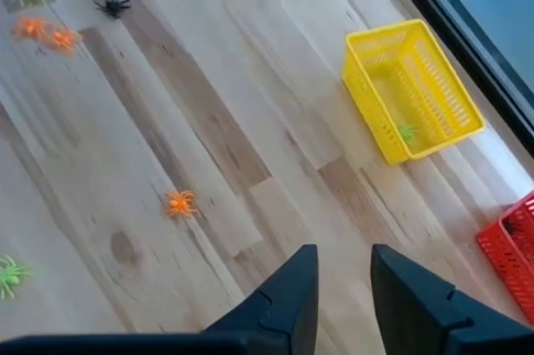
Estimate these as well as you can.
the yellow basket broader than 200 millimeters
Nope.
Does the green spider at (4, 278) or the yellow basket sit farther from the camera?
The yellow basket.
